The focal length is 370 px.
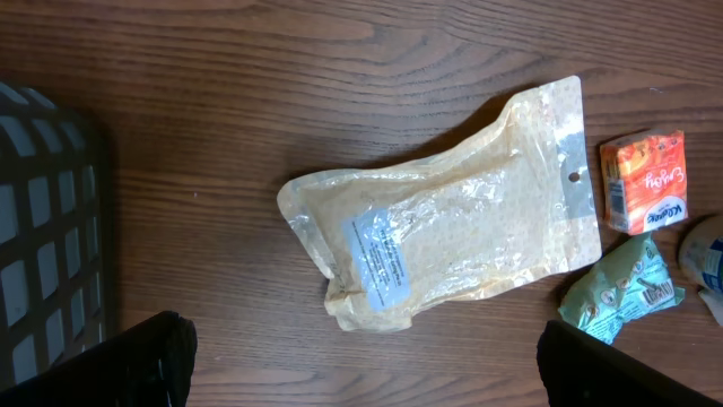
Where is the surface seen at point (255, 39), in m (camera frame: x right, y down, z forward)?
(-0.074, -0.114, 0.252)

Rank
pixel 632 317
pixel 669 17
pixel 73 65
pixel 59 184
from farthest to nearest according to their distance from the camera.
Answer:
pixel 632 317, pixel 669 17, pixel 73 65, pixel 59 184

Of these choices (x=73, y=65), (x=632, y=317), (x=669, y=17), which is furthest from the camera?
(x=632, y=317)

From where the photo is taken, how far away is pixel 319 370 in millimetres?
320

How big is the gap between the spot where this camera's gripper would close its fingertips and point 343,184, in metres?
0.167

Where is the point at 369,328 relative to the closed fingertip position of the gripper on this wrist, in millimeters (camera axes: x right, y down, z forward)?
(7, 67, 203)

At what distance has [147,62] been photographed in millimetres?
248

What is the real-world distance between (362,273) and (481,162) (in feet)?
0.380

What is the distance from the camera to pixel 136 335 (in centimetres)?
7.7

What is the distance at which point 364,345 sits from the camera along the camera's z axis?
1.047 feet

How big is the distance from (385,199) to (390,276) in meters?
0.056

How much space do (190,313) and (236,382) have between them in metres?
0.075

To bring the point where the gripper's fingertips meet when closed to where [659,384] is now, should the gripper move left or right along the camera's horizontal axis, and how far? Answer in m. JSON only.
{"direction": "right", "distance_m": 0.051}

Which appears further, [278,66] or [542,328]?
[542,328]

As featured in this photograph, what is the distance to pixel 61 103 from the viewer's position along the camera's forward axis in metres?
0.248

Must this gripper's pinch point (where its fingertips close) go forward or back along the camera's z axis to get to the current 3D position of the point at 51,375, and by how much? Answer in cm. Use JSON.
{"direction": "back", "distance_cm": 3.4}

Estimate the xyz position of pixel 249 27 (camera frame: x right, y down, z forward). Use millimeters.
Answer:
(-78, -121, 250)

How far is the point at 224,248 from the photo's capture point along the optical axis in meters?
0.284

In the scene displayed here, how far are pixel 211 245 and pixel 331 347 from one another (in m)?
0.132

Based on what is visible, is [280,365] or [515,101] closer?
[515,101]

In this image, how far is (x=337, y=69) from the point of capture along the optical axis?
0.263 metres

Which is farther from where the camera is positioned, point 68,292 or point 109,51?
point 109,51

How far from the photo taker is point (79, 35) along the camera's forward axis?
240mm

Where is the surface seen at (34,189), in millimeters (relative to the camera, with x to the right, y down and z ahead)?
(-152, -7, 168)

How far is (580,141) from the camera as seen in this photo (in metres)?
0.273

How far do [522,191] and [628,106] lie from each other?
0.123 m

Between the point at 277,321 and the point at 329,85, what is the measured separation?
0.193 m
